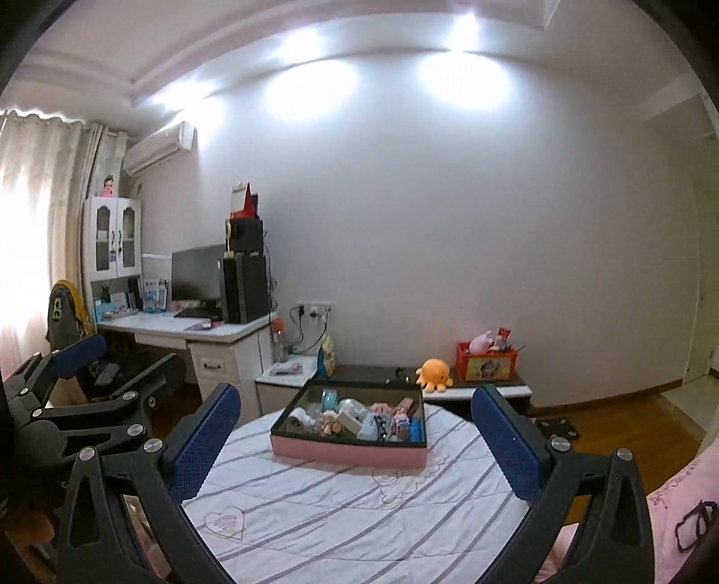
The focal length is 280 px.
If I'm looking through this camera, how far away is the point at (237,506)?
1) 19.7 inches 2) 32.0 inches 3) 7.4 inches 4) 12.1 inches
4
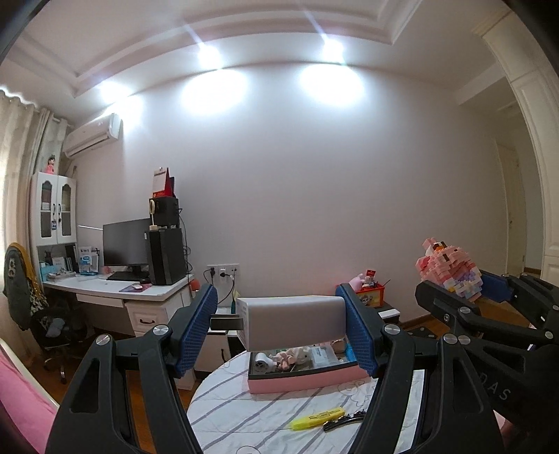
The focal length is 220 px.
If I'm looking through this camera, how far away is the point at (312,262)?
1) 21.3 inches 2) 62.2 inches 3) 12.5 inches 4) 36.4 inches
2
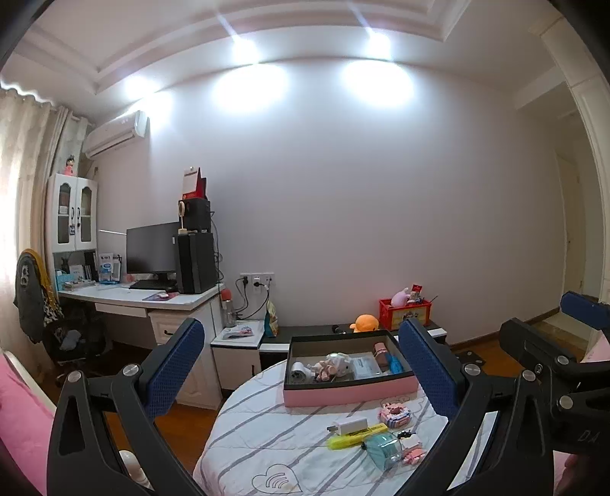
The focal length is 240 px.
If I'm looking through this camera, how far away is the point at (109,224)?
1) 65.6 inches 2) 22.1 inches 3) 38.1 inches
1
